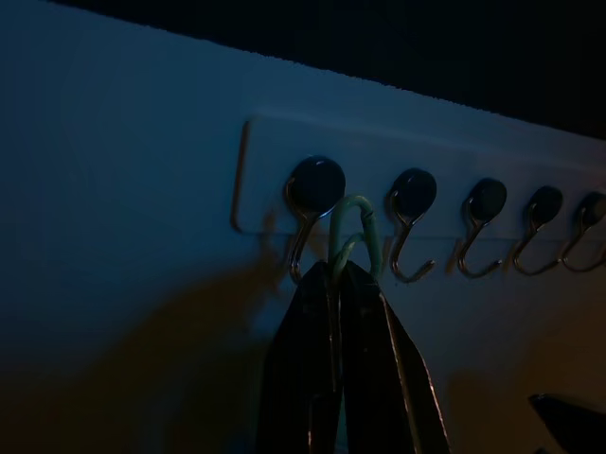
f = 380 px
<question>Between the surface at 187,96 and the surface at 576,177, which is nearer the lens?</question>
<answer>surface at 187,96</answer>
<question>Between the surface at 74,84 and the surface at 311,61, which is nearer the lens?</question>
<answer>surface at 74,84</answer>
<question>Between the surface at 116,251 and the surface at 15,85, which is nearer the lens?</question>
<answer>surface at 15,85</answer>
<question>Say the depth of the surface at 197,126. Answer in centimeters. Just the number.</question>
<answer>10.7</answer>
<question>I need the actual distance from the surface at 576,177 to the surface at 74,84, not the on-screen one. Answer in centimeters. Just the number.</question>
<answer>21.5</answer>
